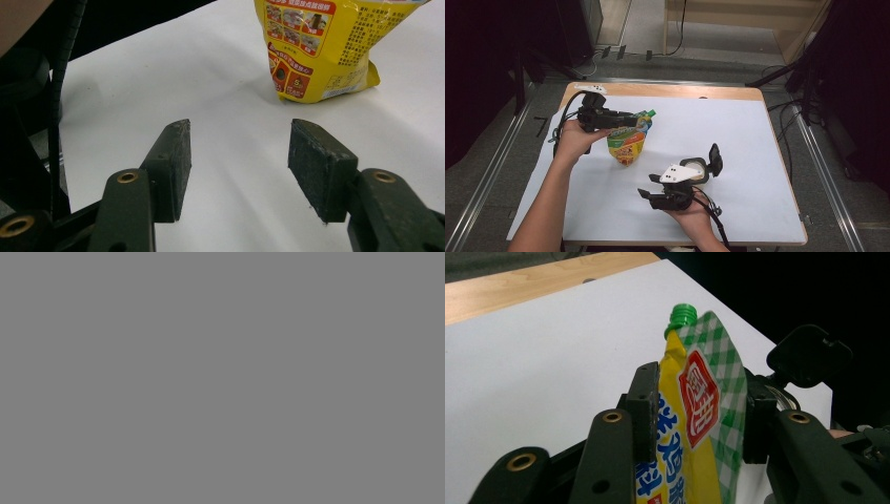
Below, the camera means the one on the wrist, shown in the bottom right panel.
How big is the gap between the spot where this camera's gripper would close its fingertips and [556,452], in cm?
17.9

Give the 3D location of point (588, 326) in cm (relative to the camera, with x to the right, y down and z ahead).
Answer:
(-11.7, -7.5, 33.6)

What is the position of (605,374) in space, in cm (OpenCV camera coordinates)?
(-8.2, -0.5, 29.9)

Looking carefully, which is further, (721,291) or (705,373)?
(721,291)

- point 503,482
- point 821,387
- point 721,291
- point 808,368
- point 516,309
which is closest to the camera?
point 503,482

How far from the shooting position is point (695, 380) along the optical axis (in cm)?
10.9

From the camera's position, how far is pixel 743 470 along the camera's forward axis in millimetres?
300

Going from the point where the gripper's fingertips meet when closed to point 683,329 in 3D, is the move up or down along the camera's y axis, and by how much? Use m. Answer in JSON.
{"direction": "up", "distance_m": 0.026}

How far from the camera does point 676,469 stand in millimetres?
110

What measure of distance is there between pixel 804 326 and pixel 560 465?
276 millimetres

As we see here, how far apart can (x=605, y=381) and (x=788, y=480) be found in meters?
0.26

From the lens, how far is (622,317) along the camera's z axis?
1.231 feet

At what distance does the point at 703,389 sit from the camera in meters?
0.10

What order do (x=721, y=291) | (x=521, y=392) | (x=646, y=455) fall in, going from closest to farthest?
(x=646, y=455), (x=521, y=392), (x=721, y=291)

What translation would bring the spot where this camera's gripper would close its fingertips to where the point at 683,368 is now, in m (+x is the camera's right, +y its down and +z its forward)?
(-0.001, -0.007, 0.007)

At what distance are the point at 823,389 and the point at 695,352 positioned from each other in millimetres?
516

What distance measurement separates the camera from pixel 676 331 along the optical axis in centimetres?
11.6

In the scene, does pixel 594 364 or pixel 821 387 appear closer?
pixel 594 364

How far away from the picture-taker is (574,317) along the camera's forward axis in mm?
336

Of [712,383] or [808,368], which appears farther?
[808,368]

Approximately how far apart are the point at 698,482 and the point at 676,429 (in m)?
0.04

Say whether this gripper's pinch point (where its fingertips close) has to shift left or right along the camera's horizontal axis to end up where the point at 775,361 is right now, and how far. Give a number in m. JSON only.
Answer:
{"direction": "right", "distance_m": 0.128}

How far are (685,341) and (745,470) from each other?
25.5 cm

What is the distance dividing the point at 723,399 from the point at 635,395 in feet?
0.10

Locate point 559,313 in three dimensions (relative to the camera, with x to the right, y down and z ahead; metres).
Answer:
(-0.157, -0.094, 0.328)

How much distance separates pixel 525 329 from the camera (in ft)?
0.95

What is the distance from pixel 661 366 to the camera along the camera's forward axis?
117mm
